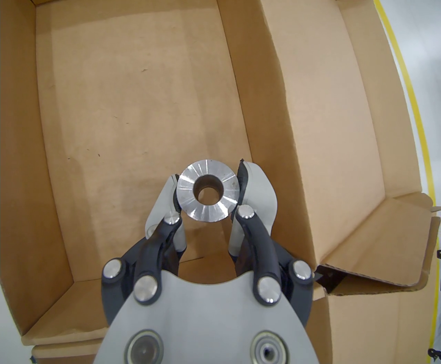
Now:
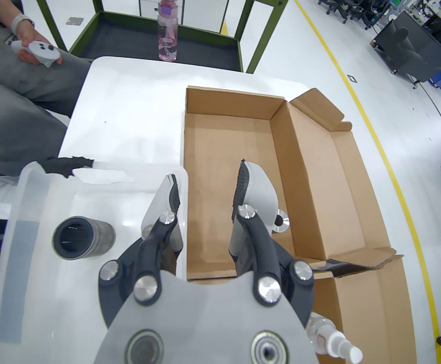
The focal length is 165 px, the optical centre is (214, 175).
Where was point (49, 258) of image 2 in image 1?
out of view
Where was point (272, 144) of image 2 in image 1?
[218, 31]
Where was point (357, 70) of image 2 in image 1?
out of view
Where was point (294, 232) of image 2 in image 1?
hidden
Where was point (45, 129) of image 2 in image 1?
out of view
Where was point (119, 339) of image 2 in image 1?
on the gripper
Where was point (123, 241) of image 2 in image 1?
out of view
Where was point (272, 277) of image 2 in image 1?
on the gripper
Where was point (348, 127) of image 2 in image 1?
out of view
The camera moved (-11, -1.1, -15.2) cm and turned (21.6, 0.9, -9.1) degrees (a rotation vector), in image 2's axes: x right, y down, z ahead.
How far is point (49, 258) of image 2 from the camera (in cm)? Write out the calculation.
Same point in image 1: out of view, so can't triangulate
Estimated depth ≈ 23.1 cm
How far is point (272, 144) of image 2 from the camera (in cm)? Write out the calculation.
Same point in image 1: (218, 31)
Lens distortion: too large to triangulate
Estimated depth ≈ 37.1 cm
